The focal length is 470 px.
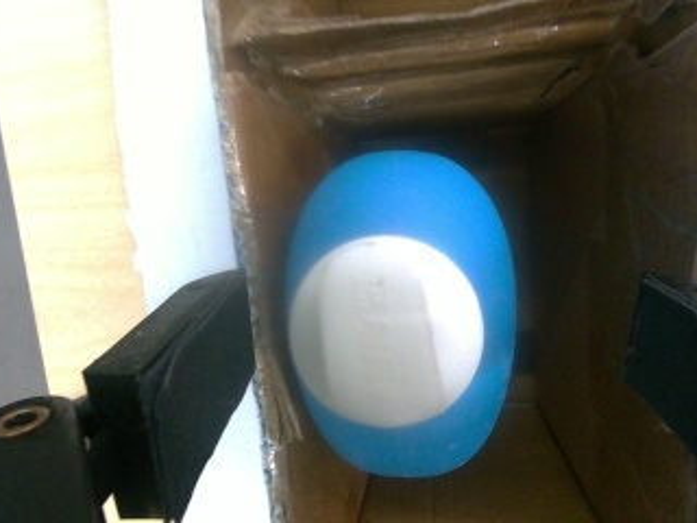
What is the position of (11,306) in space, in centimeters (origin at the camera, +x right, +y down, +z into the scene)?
(-70.2, 9.4, 105.6)

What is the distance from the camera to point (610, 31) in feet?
0.387

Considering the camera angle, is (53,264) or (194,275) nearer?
(194,275)

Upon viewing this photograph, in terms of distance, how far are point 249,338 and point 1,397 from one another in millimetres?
1258

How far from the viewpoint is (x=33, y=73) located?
12.08 inches

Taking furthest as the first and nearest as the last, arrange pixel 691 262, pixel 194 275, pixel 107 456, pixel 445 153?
pixel 194 275, pixel 445 153, pixel 691 262, pixel 107 456

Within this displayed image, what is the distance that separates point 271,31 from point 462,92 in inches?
3.28

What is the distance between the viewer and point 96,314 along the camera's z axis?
318 millimetres

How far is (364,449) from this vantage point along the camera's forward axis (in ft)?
0.348

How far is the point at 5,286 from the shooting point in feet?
3.455

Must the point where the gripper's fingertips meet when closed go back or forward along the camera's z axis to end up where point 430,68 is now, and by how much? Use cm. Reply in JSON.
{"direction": "forward", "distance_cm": 2.8}

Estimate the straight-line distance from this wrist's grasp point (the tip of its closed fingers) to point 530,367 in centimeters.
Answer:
16.2

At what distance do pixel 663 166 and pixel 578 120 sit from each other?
0.209ft

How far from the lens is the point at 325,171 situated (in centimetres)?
17.5

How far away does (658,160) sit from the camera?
11.1 centimetres

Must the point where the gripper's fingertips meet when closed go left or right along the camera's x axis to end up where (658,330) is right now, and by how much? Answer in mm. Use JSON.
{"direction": "right", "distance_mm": 36}

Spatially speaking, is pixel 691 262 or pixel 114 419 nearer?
pixel 114 419

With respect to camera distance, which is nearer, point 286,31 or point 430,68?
point 286,31

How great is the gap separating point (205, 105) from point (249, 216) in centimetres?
21.3

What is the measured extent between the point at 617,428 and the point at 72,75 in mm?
341

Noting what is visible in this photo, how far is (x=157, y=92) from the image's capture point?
28.6 cm

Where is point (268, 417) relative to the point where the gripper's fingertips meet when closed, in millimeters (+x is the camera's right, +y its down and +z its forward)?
(-39, 30, 4)

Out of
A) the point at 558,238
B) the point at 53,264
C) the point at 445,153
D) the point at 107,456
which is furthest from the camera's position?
the point at 53,264

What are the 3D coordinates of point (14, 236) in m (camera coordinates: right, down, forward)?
(-0.685, -0.052, 1.037)

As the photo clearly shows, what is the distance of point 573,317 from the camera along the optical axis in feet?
0.591

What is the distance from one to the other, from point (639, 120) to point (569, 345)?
0.327ft

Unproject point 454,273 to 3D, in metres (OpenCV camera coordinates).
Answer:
(0.019, 0.002, 0.084)
